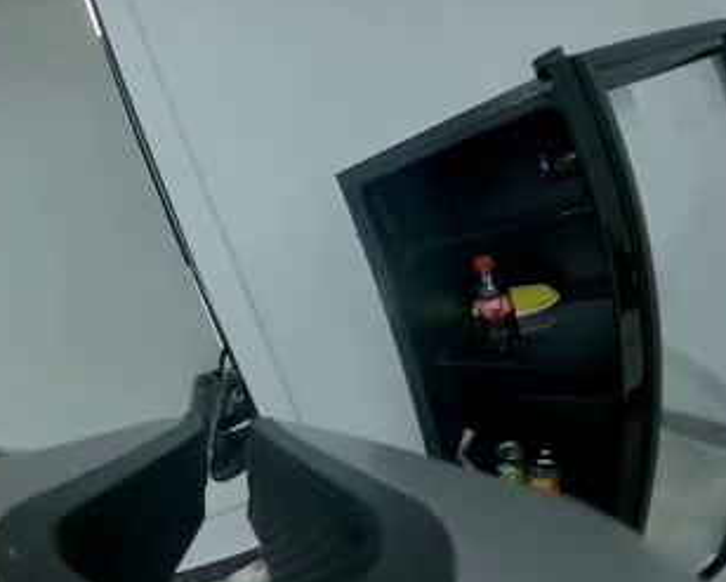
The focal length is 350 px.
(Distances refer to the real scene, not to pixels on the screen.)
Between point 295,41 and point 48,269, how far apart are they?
107.6cm

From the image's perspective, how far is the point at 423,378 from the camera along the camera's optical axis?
668 mm

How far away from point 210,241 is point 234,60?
1.788ft

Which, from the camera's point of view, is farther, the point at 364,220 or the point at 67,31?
the point at 67,31

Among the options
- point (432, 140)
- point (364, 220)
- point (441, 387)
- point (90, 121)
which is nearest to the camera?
point (432, 140)

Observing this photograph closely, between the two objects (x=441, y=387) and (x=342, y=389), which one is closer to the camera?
(x=441, y=387)

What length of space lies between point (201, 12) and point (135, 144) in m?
0.473

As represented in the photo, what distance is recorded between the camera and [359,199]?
1.954 ft

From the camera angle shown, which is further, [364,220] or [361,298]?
[361,298]

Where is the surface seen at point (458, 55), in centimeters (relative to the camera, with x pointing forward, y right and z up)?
(106.5, 35.7, 74.5)

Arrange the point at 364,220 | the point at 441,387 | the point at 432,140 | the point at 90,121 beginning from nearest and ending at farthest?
the point at 432,140 < the point at 364,220 < the point at 441,387 < the point at 90,121

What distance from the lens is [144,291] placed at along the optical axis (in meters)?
0.965

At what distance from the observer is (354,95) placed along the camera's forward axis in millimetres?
1001

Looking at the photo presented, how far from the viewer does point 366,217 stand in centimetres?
60.1

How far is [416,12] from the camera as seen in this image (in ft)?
3.488

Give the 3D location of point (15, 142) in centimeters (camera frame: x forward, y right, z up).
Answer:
(71.5, -109.0, 47.6)

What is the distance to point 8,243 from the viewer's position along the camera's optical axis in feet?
2.442

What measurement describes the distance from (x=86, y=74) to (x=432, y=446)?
1448 millimetres

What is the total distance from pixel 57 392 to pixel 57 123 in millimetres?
920

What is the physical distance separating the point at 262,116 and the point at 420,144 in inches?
23.78

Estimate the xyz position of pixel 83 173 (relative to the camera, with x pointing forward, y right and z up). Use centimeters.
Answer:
(83.7, -85.4, 36.7)

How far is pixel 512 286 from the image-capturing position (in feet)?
2.649

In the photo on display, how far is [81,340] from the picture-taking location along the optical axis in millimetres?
888
